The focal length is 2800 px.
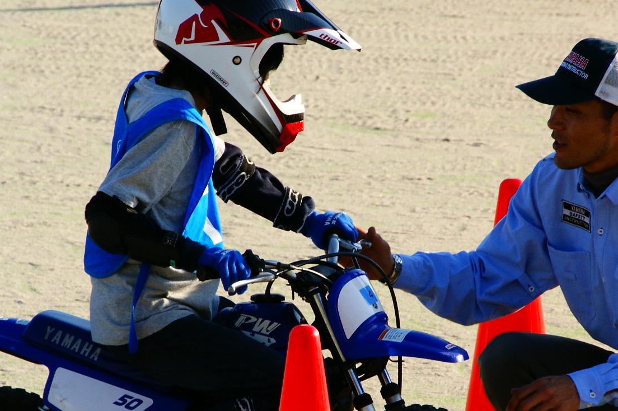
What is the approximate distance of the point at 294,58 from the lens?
811 inches

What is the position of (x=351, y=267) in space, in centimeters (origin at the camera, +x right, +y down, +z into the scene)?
(13, 20, 890)

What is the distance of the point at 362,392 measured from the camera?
8.03 m

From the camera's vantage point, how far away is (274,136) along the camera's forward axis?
28.1 ft

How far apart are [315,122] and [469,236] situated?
12.5 ft

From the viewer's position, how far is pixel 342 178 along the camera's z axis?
1558 centimetres

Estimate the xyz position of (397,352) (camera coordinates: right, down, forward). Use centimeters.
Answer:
(25, 42, 794)

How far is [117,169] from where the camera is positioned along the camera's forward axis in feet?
26.3

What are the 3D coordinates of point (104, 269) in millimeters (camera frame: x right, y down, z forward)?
(-597, 186, 8183)

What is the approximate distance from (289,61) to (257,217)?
5.33 meters

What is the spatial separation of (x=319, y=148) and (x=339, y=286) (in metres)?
8.55

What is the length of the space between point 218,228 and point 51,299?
383 centimetres

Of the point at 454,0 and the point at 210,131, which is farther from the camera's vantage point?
the point at 454,0

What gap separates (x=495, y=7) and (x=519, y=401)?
14.3m

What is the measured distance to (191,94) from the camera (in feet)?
27.5

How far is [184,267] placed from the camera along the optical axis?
7.68 meters

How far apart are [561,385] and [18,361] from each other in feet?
13.1

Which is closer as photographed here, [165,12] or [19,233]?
[165,12]

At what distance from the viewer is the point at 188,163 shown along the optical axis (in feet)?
26.6

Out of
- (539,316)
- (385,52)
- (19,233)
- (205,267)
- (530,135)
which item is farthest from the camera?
(385,52)

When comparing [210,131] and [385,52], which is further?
[385,52]

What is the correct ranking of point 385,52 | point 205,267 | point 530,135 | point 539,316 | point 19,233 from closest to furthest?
point 205,267 → point 539,316 → point 19,233 → point 530,135 → point 385,52

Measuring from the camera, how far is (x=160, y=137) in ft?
26.3
